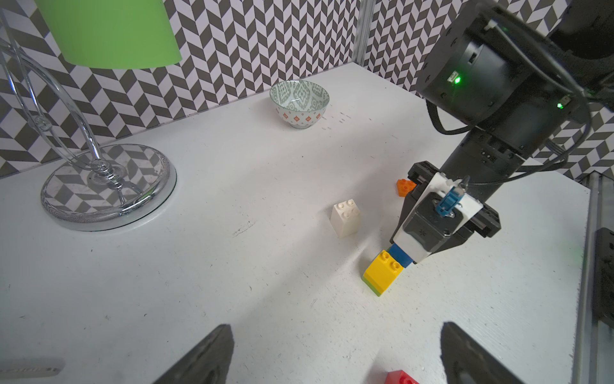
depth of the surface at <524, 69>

about 6.6in

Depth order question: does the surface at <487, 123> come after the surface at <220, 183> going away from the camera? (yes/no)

no

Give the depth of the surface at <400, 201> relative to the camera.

about 14.4in

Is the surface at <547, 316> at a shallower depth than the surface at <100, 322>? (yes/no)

no

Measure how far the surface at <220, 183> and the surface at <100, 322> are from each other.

about 7.7in

